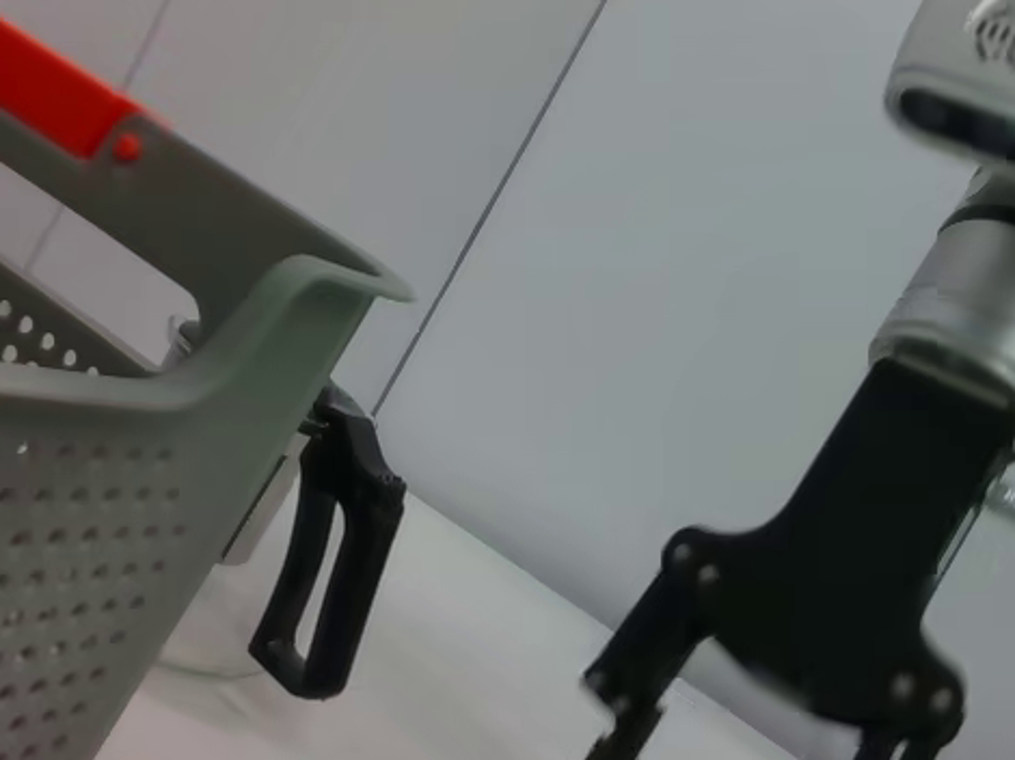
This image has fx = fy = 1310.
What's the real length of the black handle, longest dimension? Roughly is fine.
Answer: approx. 4 inches
